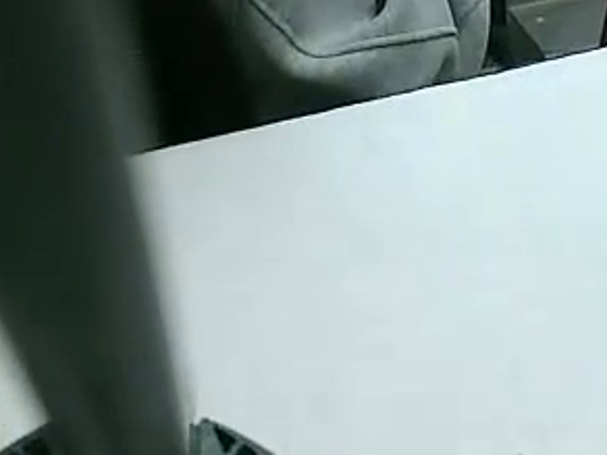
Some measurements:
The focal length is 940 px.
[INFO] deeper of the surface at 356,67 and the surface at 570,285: the surface at 356,67
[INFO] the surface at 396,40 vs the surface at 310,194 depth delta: 17.2 centimeters
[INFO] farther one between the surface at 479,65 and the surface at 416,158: the surface at 479,65
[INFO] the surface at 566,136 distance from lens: 41.2 centimeters
